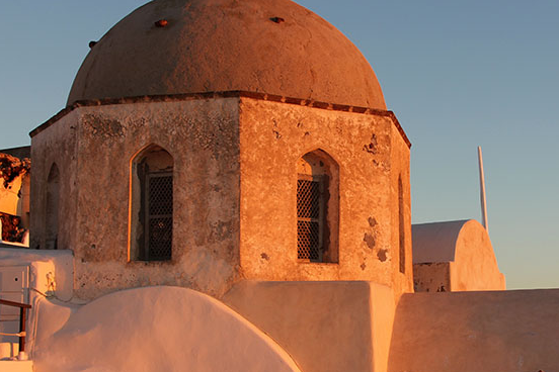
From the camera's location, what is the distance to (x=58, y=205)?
427 inches

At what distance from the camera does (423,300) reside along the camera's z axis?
31.6 feet

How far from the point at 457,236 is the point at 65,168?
6173 millimetres

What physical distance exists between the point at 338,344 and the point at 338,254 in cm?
124

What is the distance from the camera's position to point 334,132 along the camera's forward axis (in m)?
9.90

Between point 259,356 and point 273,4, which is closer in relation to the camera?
point 259,356

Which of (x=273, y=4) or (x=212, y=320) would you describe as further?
(x=273, y=4)

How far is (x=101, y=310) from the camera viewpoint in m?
9.29

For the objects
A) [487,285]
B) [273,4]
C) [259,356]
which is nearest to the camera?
[259,356]

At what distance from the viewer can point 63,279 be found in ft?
31.8

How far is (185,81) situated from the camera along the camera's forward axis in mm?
9945

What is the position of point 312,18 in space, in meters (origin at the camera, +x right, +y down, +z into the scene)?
(0.42, -2.09, 11.15)

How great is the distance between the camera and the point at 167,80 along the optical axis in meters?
10.0

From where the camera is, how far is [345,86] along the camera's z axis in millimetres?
10391

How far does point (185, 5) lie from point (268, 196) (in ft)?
9.11

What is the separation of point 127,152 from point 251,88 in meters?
1.54

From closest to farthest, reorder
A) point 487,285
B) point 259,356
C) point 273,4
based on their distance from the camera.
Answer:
1. point 259,356
2. point 273,4
3. point 487,285

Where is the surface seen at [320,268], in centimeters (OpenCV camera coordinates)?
(45, 90, 960)

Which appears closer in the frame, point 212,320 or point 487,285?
point 212,320

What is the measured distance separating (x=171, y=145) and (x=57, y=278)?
1893 mm

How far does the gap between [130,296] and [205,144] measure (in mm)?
1802

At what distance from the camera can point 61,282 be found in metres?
9.68

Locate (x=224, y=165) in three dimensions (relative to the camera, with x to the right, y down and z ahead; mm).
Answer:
(-583, -219, 9475)
